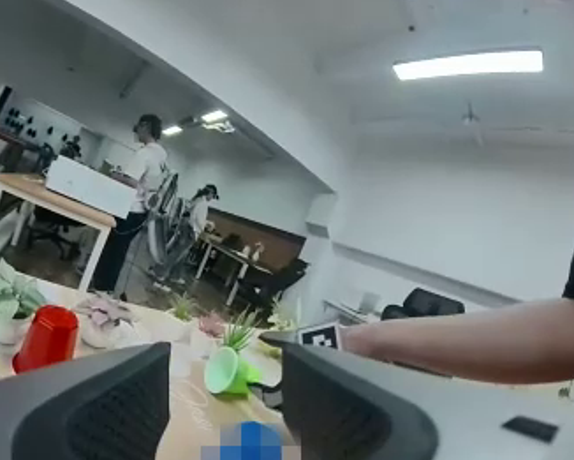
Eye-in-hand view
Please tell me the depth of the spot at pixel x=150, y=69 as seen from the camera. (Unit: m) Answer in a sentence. The depth of the spot at pixel x=150, y=69 is 4.37 m.
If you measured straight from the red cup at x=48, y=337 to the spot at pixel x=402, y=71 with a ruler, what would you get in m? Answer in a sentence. The estimated distance from the spot at pixel x=402, y=71 to the red cup at x=48, y=337 is 2.77 m.
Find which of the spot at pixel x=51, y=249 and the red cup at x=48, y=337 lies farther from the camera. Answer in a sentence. Between the spot at pixel x=51, y=249 and the red cup at x=48, y=337, the one lying at greater depth is the spot at pixel x=51, y=249.
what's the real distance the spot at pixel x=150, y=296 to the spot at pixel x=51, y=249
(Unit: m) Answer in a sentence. Measured point to point, the spot at pixel x=150, y=296 and the spot at pixel x=51, y=249 are 1.26 m apart.
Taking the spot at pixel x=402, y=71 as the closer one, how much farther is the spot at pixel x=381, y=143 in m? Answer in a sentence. Along the optical axis, the spot at pixel x=381, y=143 is offset behind the spot at pixel x=402, y=71 by 1.67 m.
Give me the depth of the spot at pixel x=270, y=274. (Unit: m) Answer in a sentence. From where the picture was taken, the spot at pixel x=270, y=274 is about 3.88 m away.
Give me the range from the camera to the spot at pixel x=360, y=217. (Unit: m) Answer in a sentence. From the viewpoint of this photo, the spot at pixel x=360, y=217 is 3.67 m away.
